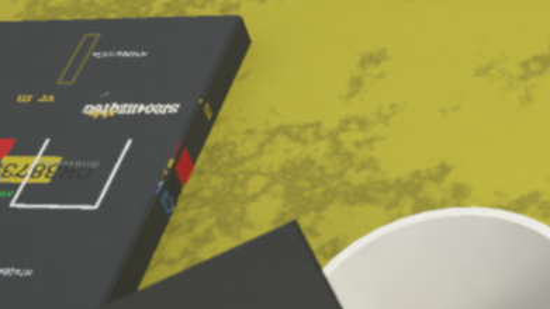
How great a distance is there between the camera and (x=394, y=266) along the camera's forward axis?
0.437 m

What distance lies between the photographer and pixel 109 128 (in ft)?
2.121

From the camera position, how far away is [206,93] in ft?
2.125

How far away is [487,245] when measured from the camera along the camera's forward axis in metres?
0.431

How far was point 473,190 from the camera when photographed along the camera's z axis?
58.0 cm

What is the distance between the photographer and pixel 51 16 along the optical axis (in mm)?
754

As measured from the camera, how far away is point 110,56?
0.685 metres
